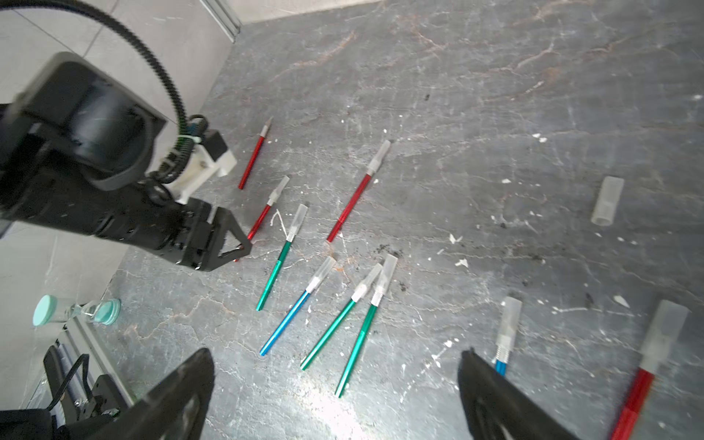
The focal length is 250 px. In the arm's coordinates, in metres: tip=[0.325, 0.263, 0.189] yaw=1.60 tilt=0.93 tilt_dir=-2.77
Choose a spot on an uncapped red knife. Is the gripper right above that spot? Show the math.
Uncapped red knife: pixel (254, 157)
Spot straight below the gripper: (412, 343)
Error right in the image ≈ -0.235 m
Error up in the image ≈ 0.263 m
Image right, in the arm's axes = (cos(yaw), sin(yaw)) = (cos(1.60), sin(1.60)) = (-0.029, 1.000)
Image up, in the arm's axes = (-sin(yaw), cos(yaw)) = (-1.000, -0.029)
Move = error right × image right + error up × image up = -0.235 × (-0.029, 1.000) + 0.263 × (-1.000, -0.029) = (-0.256, -0.243) m
Target = tip + move = (0.325, 0.263) + (-0.256, -0.243) = (0.069, 0.020) m
Distance to move = √((-0.256)² + (-0.243)²) = 0.353 m
Lined up (within 0.02 m)? 0.353 ≥ 0.02, so no
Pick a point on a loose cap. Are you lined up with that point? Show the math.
Loose cap: pixel (607, 206)
Spot straight below the gripper: (412, 343)
Error right in the image ≈ 0.172 m
Error up in the image ≈ 0.103 m
Image right, in the arm's axes = (cos(yaw), sin(yaw)) = (cos(1.60), sin(1.60)) = (-0.029, 1.000)
Image up, in the arm's axes = (-sin(yaw), cos(yaw)) = (-1.000, -0.029)
Move = error right × image right + error up × image up = 0.172 × (-0.029, 1.000) + 0.103 × (-1.000, -0.029) = (-0.108, 0.169) m
Target = tip + move = (0.325, 0.263) + (-0.108, 0.169) = (0.217, 0.432) m
Distance to move = √((-0.108)² + 0.169²) = 0.201 m
Lined up (within 0.02 m)? 0.201 ≥ 0.02, so no
